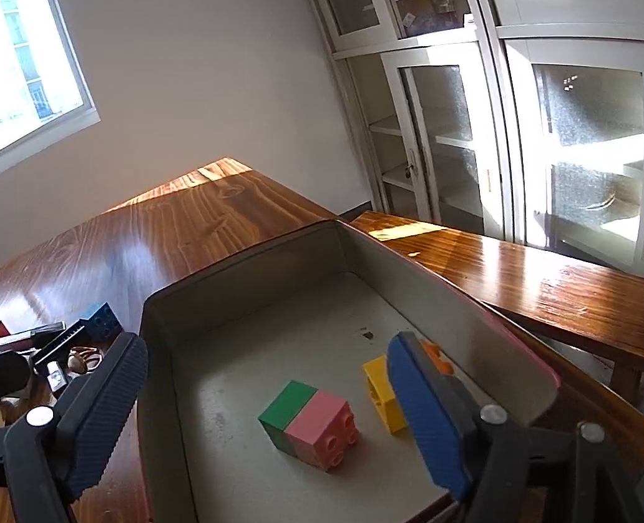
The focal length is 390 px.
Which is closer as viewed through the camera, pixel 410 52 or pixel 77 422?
pixel 77 422

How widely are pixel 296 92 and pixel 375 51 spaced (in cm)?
40.5

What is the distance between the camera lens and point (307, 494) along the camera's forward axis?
17.7cm

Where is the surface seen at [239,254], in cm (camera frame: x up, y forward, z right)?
(0.5, 31.0, -6.8)

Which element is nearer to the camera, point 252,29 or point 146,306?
point 146,306

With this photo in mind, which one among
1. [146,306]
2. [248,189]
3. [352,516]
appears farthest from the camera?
[248,189]

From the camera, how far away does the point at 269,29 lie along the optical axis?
4.305 ft

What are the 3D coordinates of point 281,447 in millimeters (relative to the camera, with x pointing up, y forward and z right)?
(-108, 202, -20)

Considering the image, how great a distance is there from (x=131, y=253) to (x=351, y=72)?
130.1 centimetres

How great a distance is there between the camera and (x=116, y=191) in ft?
4.249

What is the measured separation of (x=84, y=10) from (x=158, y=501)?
155.4 cm

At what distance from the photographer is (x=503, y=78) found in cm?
79.6

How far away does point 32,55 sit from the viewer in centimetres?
102.2

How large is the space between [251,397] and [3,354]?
0.163 metres

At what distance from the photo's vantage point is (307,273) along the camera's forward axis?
340 mm

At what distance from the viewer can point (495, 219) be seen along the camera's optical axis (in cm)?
110.2

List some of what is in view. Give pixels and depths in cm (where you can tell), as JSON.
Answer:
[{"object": "wooden bench", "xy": [555, 297], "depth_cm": 65.3}, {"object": "green-and-pink brick", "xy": [308, 422], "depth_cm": 18.4}, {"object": "pink tin box", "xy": [174, 440], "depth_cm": 20.6}, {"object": "yellow-and-orange brick", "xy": [383, 391]}]

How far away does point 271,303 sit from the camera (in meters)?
0.336
